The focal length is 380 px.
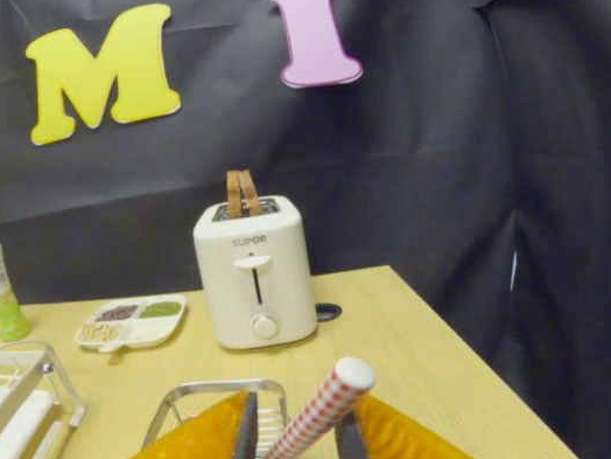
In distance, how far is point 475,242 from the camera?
0.798m

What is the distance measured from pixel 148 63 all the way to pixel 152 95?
0.082 meters

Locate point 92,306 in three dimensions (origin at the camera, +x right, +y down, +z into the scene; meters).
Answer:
(-0.392, 0.158, 0.600)

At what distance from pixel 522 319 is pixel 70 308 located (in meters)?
0.990

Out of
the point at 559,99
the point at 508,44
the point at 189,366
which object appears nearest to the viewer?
the point at 189,366

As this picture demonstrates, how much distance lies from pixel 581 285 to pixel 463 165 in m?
0.384

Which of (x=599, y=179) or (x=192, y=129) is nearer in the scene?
(x=599, y=179)

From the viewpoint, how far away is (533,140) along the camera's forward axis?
2.170 ft

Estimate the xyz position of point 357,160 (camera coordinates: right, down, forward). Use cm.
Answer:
(10.4, -15.9, 73.9)

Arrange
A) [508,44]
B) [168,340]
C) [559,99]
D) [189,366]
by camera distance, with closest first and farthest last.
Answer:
1. [189,366]
2. [168,340]
3. [559,99]
4. [508,44]

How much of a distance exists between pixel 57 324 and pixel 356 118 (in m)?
0.711

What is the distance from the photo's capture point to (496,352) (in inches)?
33.99

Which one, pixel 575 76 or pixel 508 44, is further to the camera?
pixel 508 44

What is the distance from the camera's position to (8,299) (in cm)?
44.9

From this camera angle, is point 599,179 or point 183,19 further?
point 183,19

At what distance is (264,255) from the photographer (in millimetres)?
387

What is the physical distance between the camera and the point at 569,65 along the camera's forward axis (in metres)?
0.481

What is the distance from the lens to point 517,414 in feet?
0.745

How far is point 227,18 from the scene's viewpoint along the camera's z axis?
643 mm

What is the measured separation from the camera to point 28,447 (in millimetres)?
202

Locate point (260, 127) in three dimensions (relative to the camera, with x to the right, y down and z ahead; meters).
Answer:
(-0.085, -0.225, 0.697)

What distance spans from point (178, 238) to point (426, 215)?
512 mm

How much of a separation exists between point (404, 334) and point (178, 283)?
0.479 meters
